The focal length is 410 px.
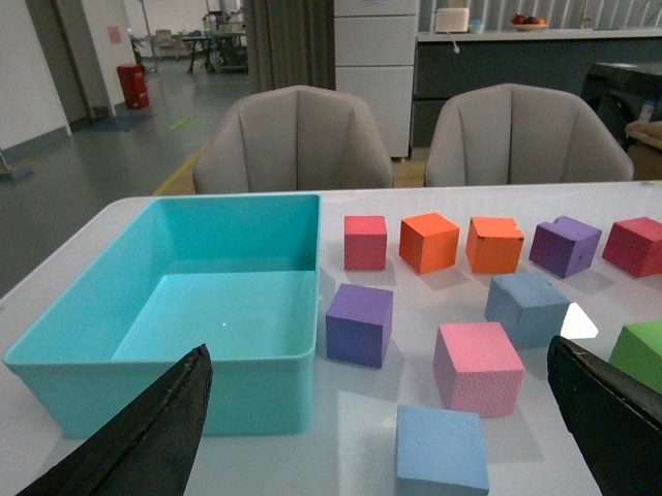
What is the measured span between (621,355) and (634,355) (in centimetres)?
1.7

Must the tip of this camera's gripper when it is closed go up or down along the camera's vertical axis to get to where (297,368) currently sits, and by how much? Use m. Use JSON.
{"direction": "down", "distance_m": 0.065}

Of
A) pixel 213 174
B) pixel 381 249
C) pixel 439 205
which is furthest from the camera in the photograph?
pixel 213 174

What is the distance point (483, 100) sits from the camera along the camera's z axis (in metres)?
0.993

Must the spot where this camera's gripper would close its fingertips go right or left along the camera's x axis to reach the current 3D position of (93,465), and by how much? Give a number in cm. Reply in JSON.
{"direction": "left", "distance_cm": 4.6}

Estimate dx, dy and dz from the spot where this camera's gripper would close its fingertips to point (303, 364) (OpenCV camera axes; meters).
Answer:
(-0.029, 0.062, 0.208)

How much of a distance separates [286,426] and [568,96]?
1.020m

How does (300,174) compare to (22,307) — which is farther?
(300,174)

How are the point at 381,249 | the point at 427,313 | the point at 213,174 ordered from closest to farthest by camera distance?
1. the point at 427,313
2. the point at 381,249
3. the point at 213,174

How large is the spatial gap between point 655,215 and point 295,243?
0.640 metres

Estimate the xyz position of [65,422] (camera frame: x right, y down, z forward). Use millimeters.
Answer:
(-224, 142, 345)

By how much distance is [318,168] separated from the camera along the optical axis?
1.004 meters

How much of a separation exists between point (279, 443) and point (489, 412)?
18.9cm

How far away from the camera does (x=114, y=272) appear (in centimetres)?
46.2

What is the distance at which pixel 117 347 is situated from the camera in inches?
18.06

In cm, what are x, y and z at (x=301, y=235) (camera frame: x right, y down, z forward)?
(-4.2, -2.7, 59.6)

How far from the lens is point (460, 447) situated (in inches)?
11.13

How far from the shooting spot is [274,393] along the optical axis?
32.6cm

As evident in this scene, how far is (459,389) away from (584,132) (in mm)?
859

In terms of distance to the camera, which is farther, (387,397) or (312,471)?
(387,397)

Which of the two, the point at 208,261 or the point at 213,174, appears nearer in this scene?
the point at 208,261

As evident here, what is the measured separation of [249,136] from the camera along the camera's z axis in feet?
3.200

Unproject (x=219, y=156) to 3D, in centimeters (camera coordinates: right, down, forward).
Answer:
(-25.1, -22.0, 93.3)

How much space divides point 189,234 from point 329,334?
0.961ft

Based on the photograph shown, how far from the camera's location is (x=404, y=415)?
306 mm

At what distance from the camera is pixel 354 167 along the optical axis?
0.972 meters

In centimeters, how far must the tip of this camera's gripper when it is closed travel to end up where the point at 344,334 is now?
31.8
